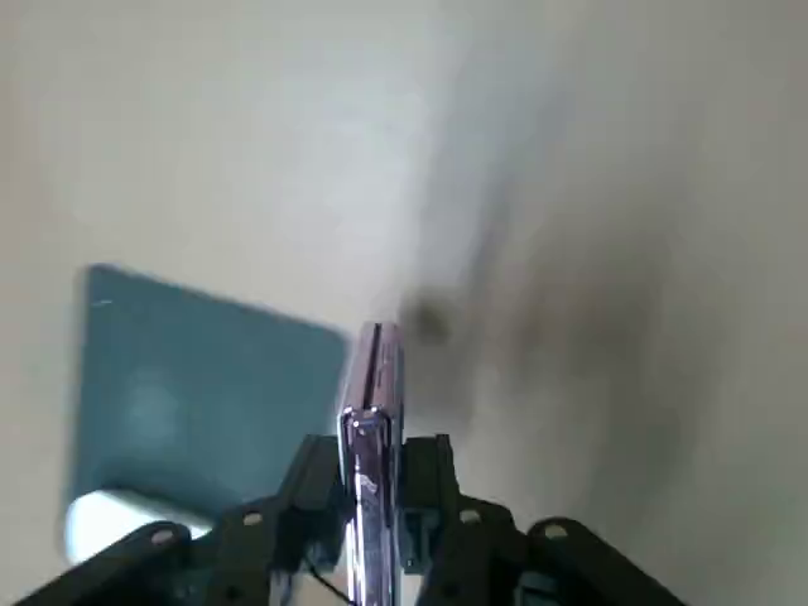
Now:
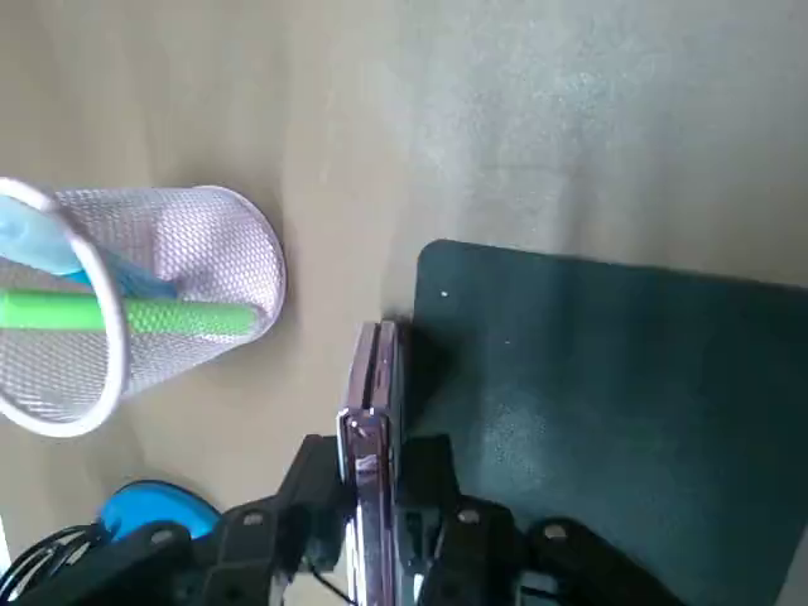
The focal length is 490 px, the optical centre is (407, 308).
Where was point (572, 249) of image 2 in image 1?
[168, 283]
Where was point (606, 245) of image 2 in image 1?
[189, 283]
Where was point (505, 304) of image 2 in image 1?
[126, 317]
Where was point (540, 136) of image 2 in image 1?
[145, 204]
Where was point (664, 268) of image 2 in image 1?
[224, 302]
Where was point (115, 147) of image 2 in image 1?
out of view
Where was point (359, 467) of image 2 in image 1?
moved
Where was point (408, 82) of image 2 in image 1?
[53, 147]
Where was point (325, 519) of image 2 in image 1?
on the gripper
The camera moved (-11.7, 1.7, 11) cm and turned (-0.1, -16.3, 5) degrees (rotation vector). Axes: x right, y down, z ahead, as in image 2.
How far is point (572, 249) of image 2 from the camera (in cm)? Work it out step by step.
In image 1: (168, 283)
Lens distortion: small
Without the rotation = (168, 283) rotated by (0.1, 16.3, -5) degrees = (322, 298)
Parallax in x = 322 − 572 = -250 px
Pixels from centre = 322 − 407 = -85 px
Depth = (focal length × move right − pixels from centre × move ahead) / parallax = (490 × (-11.7) − (-85) × 11) / (-250) = (-5733 − (-935)) / (-250) = -4798 / (-250) = 19.2 cm
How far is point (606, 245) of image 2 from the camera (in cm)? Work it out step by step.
In image 1: (189, 283)
Lens distortion: small
Without the rotation = (189, 283) rotated by (0.1, 16.3, -5) degrees = (339, 296)
Parallax in x = 339 − 606 = -267 px
Pixels from centre = 339 − 407 = -68 px
Depth = (focal length × move right − pixels from centre × move ahead) / parallax = (490 × (-11.7) − (-68) × 11) / (-267) = (-5733 − (-748)) / (-267) = -4985 / (-267) = 18.7 cm
